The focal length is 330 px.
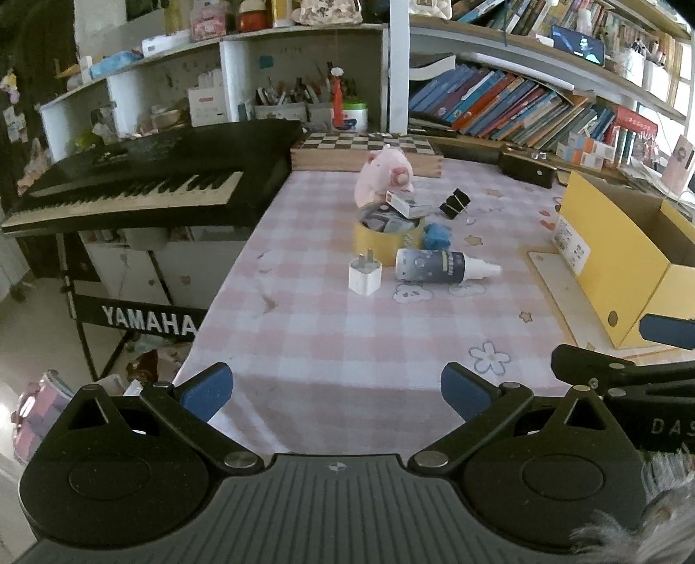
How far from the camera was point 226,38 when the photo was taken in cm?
58.0

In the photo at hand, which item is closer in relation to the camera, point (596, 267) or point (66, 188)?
point (596, 267)

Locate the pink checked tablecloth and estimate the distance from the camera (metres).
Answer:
(326, 330), 0.292 metres

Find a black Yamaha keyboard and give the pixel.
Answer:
(143, 182)

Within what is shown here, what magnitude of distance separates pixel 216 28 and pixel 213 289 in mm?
873

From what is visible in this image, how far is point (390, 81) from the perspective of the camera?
1.928ft

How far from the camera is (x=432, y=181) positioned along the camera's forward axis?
0.559 metres

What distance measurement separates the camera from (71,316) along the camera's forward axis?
2.937 ft

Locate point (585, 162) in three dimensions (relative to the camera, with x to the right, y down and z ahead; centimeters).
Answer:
(67.1, -34.0, 62.9)

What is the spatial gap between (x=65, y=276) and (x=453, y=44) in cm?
142.9

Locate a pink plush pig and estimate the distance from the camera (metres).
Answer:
(385,174), 0.375 metres

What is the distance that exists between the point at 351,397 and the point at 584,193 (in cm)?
37.4

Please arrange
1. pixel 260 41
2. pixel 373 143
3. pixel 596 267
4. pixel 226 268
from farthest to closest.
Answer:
pixel 226 268
pixel 260 41
pixel 373 143
pixel 596 267

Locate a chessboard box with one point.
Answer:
[365, 150]

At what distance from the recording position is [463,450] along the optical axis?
0.061 metres

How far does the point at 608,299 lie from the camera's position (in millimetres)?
269

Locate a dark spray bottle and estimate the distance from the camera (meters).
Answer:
(443, 265), 0.318 meters

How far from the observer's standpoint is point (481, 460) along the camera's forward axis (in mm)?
56

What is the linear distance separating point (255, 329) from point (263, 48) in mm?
919

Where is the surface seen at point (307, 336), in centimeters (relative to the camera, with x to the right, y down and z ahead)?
(-2.5, 4.3, 28.8)

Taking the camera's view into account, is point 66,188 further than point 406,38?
Yes

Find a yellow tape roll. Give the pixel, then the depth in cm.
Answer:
[387, 239], 34.1 cm

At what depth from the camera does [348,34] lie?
71.6 centimetres
